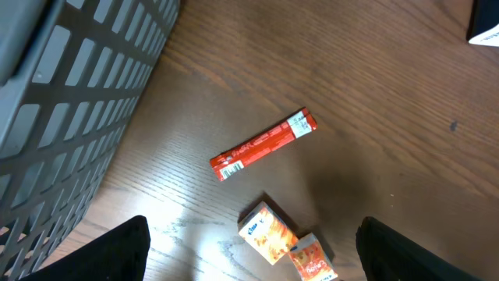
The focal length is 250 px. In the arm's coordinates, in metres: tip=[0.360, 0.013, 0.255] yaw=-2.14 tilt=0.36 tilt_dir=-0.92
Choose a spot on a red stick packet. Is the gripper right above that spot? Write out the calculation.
Red stick packet: pixel (299, 125)
Going straight down, the gripper lands at: (226, 141)
Offset right in the picture ~ 0.102 m
Offset up in the picture ~ 0.025 m
Picture right, in the arm's axes = (cos(yaw), sin(yaw)) = (cos(-2.14), sin(-2.14)) = (-0.539, -0.842)
Picture up, in the arm's axes = (-sin(yaw), cos(yaw)) = (0.842, -0.539)
Move = offset right * picture right + offset up * picture up = 0.102 * (-0.539, -0.842) + 0.025 * (0.842, -0.539) = (-0.034, -0.099) m
Goal = tip + move = (0.360, 0.013) + (-0.034, -0.099) = (0.326, -0.086) m
Distance to move = sqrt((-0.034)**2 + (-0.099)**2) = 0.105 m
Lined up (within 0.02 m)? 0.105 >= 0.02, so no
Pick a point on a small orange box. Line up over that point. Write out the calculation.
Small orange box: pixel (266, 232)
Going straight down, the gripper lands at: (226, 141)
Offset right in the picture ~ 0.055 m
Offset up in the picture ~ -0.126 m
Picture right, in the arm's axes = (cos(yaw), sin(yaw)) = (cos(-2.14), sin(-2.14)) = (-0.539, -0.842)
Picture up, in the arm's axes = (-sin(yaw), cos(yaw)) = (0.842, -0.539)
Move = offset right * picture right + offset up * picture up = 0.055 * (-0.539, -0.842) + (-0.126) * (0.842, -0.539) = (-0.136, 0.022) m
Goal = tip + move = (0.360, 0.013) + (-0.136, 0.022) = (0.224, 0.035) m
Distance to move = sqrt((-0.136)**2 + 0.022**2) = 0.138 m
Lined up already (within 0.02 m)? 0.138 >= 0.02, so no
